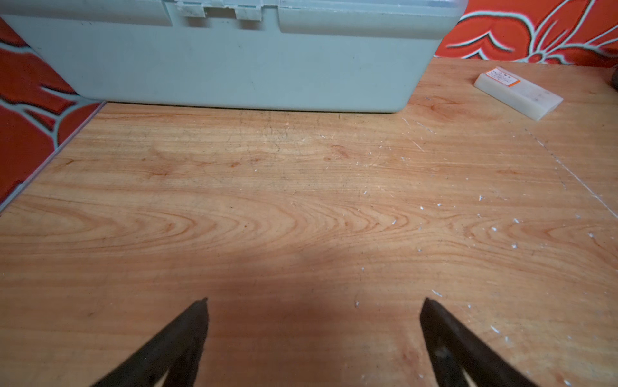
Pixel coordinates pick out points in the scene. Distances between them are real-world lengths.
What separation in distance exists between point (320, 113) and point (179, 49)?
0.510 ft

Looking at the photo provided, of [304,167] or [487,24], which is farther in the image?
[487,24]

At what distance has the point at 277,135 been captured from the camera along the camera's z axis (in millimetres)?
245

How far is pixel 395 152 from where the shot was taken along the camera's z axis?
24.0cm

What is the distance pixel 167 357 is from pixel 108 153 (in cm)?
23.1

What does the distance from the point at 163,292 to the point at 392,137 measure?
0.26m

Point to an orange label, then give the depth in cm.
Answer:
(502, 77), 31.9 cm

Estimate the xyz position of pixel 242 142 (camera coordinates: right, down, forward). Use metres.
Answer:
(-0.075, -0.046, 0.235)

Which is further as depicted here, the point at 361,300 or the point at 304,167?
the point at 304,167

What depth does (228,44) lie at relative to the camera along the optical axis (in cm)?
19.8

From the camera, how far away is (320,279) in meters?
0.16

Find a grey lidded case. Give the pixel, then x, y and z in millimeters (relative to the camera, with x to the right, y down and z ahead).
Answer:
(234, 67), at (-77, -111, 214)

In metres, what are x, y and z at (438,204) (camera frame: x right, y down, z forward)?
(0.119, 0.015, 0.203)

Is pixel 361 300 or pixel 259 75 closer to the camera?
pixel 361 300

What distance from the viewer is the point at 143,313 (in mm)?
141

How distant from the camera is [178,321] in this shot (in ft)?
0.26

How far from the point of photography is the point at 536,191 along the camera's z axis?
0.22 meters

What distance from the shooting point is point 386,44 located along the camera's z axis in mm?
204

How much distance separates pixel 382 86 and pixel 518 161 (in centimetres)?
17.2
